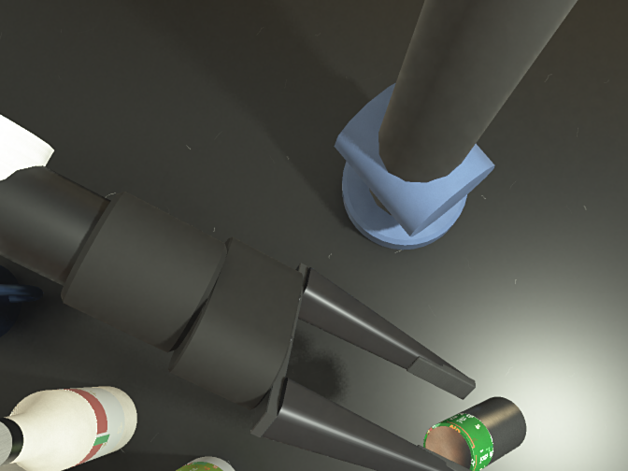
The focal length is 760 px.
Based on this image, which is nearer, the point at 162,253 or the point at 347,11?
the point at 162,253

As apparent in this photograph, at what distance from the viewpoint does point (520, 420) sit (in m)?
0.44

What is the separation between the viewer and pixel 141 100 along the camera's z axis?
75.1cm

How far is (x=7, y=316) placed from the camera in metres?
0.70

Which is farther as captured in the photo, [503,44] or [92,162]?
[92,162]

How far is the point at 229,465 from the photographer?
68.2 centimetres

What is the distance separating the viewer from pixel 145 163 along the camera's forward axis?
0.74 metres

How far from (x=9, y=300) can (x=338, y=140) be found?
13.21 inches

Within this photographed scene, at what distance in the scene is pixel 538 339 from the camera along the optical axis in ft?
2.29

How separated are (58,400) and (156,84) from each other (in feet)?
1.10

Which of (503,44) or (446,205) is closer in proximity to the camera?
(503,44)

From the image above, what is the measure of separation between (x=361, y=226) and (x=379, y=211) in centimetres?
2.2

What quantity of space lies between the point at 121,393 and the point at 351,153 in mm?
304

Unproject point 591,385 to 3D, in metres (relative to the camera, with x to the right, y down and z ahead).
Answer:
(0.254, 0.138, 0.687)

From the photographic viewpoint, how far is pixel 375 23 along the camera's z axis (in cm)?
75.6

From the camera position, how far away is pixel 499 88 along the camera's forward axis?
1.345ft

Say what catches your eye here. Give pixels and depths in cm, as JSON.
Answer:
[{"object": "battery", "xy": [478, 434], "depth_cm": 41.3}, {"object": "bottle", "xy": [54, 430], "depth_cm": 53.1}]

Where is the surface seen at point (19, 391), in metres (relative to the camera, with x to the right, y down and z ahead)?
(-0.270, 0.143, 0.706)
